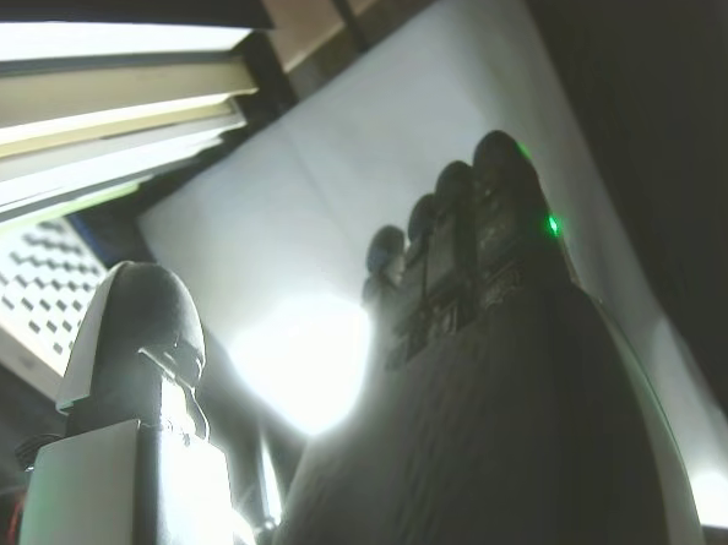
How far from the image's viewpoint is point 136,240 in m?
0.588

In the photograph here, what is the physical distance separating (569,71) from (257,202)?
350mm

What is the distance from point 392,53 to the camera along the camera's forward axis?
323 millimetres

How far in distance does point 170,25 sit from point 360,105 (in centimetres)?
18.7

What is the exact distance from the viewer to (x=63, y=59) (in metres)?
0.181

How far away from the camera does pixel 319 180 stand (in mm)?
417

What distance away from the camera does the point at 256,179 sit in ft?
1.491

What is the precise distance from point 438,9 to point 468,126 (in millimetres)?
83

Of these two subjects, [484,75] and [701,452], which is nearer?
[484,75]

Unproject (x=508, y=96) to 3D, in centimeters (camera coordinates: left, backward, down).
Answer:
(-11.4, -31.9, -13.9)

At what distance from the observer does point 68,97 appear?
18.1 centimetres

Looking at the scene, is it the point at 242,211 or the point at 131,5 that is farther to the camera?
the point at 242,211

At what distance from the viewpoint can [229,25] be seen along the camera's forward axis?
225 mm

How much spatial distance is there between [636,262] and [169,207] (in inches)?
23.54

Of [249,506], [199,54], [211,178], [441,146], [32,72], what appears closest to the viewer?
[32,72]

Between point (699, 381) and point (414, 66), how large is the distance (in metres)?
0.565

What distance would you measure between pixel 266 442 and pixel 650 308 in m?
0.682

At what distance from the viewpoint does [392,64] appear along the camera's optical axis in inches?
12.90

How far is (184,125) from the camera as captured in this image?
25.7 centimetres

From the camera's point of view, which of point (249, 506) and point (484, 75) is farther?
point (249, 506)

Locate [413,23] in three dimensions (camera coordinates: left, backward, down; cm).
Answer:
(-3.7, -30.2, -18.1)

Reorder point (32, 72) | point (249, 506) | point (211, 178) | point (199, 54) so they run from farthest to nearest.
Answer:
point (249, 506) > point (211, 178) > point (199, 54) > point (32, 72)

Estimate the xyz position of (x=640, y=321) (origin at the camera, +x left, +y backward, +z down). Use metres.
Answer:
(-0.373, -0.515, 0.066)
